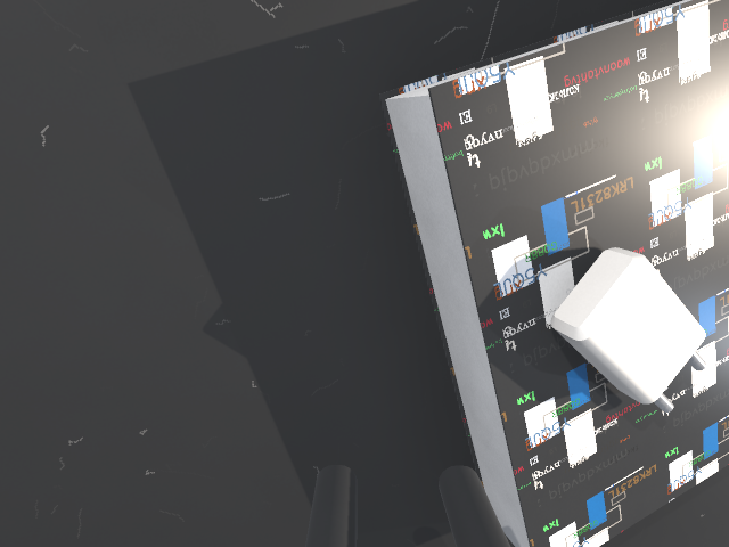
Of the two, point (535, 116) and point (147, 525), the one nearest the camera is point (535, 116).
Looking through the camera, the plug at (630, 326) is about 153 millimeters away.
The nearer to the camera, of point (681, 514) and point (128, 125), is point (128, 125).
